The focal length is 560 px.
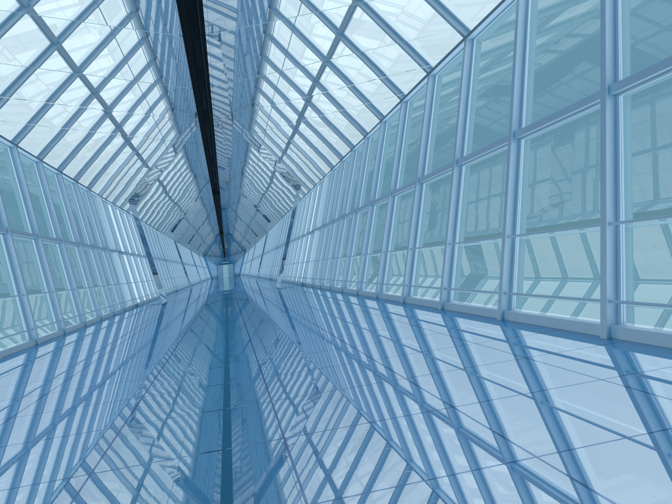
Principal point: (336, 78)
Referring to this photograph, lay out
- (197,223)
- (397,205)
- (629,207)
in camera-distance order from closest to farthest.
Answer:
(397,205) → (197,223) → (629,207)

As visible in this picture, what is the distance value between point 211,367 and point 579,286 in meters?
36.5

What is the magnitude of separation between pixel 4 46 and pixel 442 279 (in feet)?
23.3

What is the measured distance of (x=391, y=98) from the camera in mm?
13200

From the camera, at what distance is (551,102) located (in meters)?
42.3

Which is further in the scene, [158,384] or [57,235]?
[57,235]

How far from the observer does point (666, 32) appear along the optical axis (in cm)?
4892

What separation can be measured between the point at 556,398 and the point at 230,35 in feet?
16.2

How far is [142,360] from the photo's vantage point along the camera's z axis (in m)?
6.84

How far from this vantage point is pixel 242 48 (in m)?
7.25

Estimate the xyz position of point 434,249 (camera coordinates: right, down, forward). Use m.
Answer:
(4.88, 8.45, 27.47)

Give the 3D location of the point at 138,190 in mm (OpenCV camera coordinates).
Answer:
(-7183, 4072, 20239)

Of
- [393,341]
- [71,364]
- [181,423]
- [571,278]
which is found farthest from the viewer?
[571,278]

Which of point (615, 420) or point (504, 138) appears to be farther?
point (504, 138)

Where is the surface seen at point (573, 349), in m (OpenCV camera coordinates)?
(1.93, 2.20, 4.52)

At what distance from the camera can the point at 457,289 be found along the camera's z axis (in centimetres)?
818

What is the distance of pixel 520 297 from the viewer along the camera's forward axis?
32307 mm

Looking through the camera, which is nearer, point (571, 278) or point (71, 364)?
point (71, 364)

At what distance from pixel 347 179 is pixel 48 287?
9.47m

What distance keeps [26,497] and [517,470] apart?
90.5 inches

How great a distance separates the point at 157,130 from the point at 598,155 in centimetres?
3901

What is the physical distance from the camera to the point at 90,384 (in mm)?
5596

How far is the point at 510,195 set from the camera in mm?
7202
